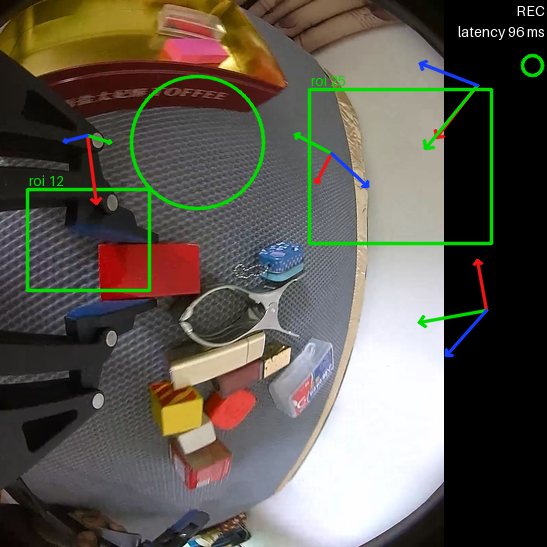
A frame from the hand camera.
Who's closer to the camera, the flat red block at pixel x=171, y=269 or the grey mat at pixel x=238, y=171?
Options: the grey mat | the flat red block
the flat red block
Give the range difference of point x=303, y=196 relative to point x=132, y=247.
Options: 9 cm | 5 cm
9 cm
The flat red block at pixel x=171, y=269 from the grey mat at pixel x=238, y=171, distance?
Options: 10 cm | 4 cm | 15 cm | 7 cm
10 cm
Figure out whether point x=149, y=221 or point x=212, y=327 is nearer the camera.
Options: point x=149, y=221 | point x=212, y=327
point x=149, y=221
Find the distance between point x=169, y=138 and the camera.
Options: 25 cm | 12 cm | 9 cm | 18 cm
12 cm
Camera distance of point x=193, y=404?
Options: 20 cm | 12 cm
12 cm
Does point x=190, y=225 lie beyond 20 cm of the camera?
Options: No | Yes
No
